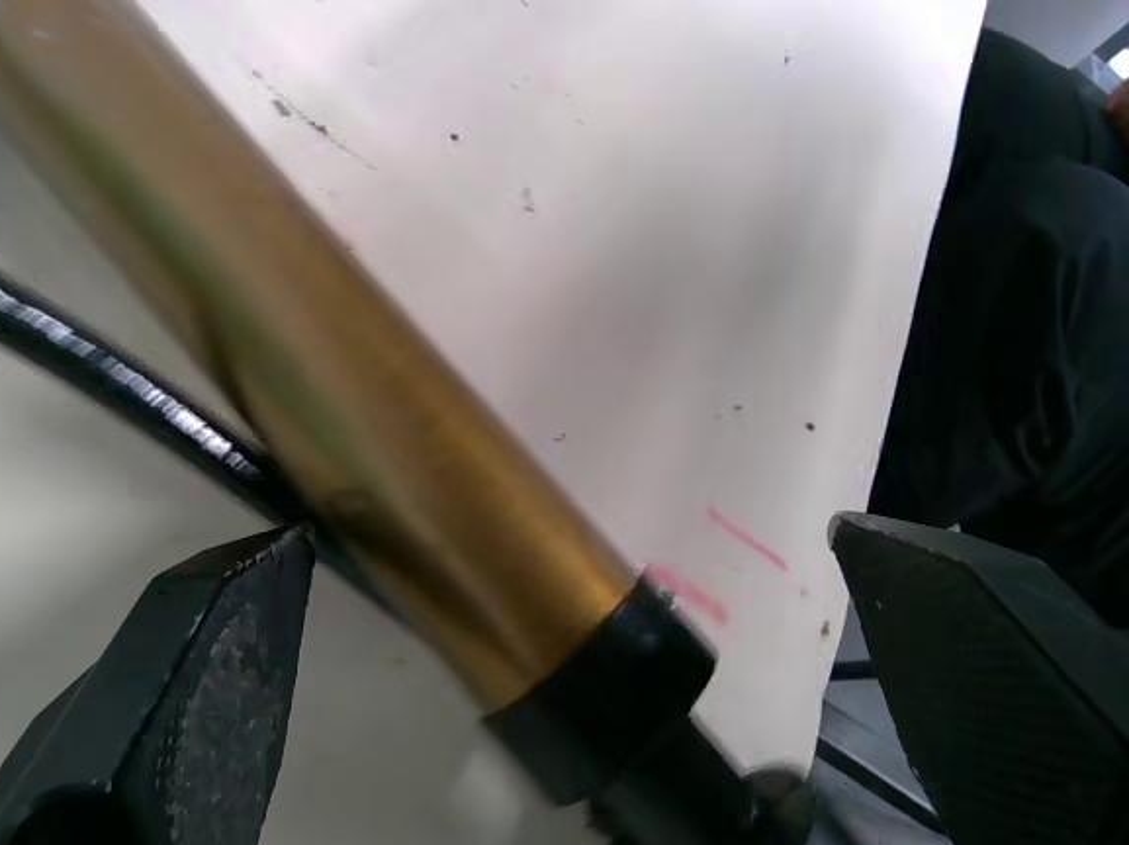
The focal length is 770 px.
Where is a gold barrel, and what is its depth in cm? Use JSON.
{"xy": [449, 513], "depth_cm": 8.4}
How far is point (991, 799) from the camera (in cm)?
6.9
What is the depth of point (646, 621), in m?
0.09
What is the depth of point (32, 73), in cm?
8.9
